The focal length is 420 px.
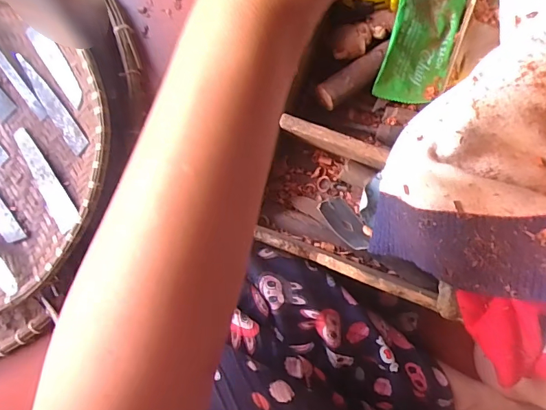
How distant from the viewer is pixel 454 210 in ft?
0.827

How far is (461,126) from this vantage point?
242 mm

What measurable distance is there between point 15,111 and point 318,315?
36.8 cm

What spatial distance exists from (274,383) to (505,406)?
0.709 ft

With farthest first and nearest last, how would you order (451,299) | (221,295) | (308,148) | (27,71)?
(27,71) → (308,148) → (451,299) → (221,295)

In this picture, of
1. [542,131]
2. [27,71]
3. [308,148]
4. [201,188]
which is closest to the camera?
[201,188]

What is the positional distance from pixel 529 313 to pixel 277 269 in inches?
6.45

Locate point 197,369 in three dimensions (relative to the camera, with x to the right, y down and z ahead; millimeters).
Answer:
(-34, 74, 187)

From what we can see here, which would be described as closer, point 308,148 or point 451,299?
point 451,299

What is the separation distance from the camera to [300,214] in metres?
0.378

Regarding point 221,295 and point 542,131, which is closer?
point 221,295

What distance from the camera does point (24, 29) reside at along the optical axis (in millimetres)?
437

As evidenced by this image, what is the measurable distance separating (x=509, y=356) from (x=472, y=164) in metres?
0.119

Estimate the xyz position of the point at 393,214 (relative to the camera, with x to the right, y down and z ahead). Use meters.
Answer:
(0.089, 0.007, 0.306)

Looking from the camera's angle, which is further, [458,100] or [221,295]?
[458,100]

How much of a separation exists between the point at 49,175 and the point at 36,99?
8.2cm

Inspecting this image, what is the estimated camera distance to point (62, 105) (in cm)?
41.9

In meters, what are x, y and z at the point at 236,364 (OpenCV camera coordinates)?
(-0.025, 0.108, 0.282)

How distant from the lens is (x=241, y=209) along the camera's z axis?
0.552ft

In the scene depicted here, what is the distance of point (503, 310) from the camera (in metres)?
0.252

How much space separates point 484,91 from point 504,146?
0.116 feet

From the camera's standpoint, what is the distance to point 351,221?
1.193 feet

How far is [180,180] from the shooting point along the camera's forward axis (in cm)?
14.8
